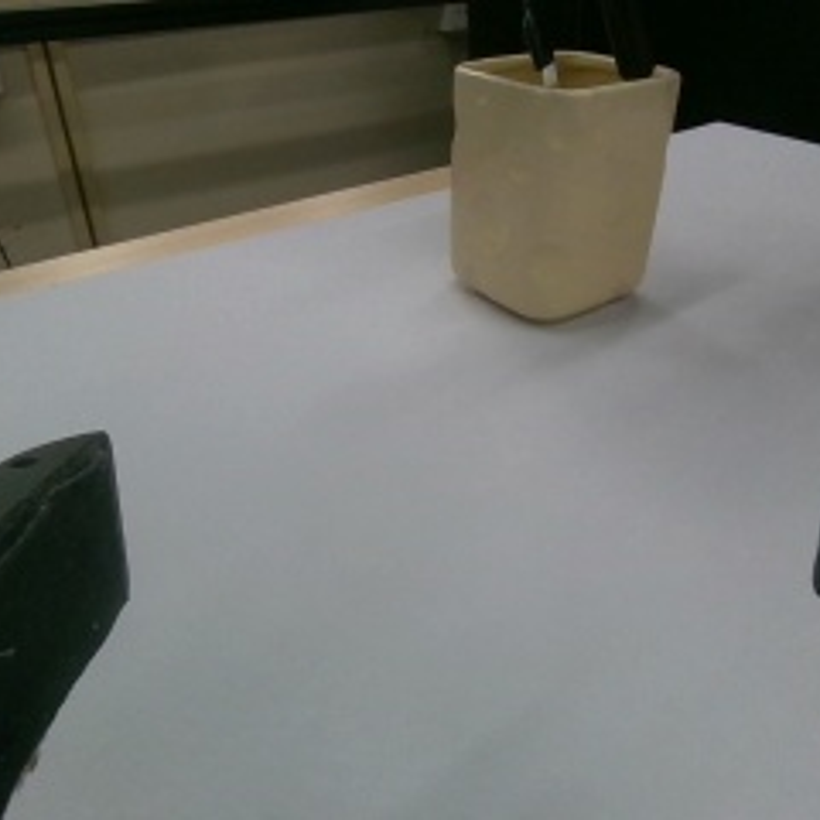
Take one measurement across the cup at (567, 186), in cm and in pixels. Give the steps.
Actual span ≈ 9.8 cm
Edge pixels: (451, 181), (659, 190)
Span in the image = sqrt((659 - 451)^2 + (190 - 181)^2) = 208 px
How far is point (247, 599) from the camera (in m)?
0.222
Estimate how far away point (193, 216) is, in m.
1.595
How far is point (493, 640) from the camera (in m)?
0.209
